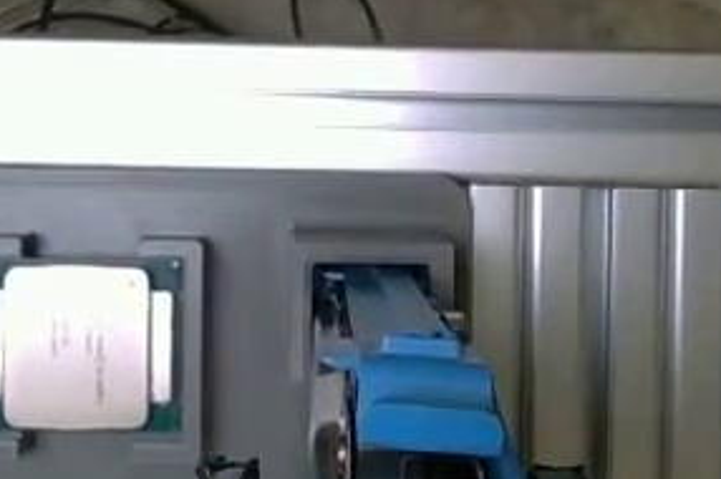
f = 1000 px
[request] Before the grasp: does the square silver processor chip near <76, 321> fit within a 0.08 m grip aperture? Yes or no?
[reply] yes
